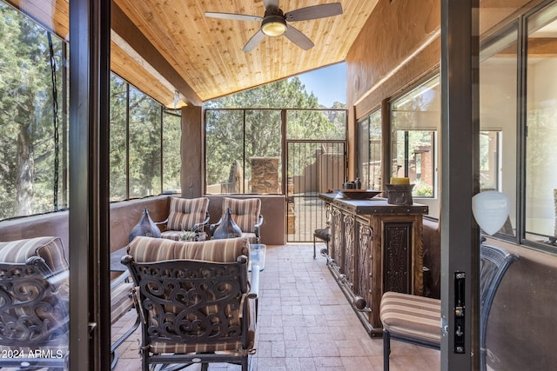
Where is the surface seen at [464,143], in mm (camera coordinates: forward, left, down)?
(883, -600, -135)

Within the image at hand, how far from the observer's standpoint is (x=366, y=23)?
14.2 feet

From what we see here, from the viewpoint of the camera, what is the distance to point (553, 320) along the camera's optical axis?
42.5 inches

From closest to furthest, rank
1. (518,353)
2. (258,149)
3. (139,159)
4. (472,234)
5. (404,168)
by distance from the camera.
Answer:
1. (472,234)
2. (518,353)
3. (404,168)
4. (139,159)
5. (258,149)

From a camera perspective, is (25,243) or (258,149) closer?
(25,243)

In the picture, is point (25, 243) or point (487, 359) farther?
point (25, 243)

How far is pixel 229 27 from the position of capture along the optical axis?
3684mm

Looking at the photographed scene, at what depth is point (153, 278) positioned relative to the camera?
1384 mm

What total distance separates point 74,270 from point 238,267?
2.20 feet

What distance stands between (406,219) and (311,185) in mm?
3486

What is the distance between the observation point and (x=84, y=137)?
91 centimetres

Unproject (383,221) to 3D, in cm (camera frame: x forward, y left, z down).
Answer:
(230, -88, 30)

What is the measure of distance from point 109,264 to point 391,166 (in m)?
3.37

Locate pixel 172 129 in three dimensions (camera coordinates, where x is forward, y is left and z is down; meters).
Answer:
(5.66, 2.19, -1.17)

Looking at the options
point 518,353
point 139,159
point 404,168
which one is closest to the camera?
point 518,353

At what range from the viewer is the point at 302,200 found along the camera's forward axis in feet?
19.1

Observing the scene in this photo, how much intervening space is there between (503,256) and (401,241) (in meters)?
1.23

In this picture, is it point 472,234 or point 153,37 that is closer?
point 472,234

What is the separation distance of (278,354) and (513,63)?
2.32 metres

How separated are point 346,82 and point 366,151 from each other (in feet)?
5.91

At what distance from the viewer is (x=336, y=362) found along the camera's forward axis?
6.76 ft

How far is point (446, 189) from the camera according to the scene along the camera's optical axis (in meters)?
0.90

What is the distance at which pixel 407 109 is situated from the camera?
11.1 ft
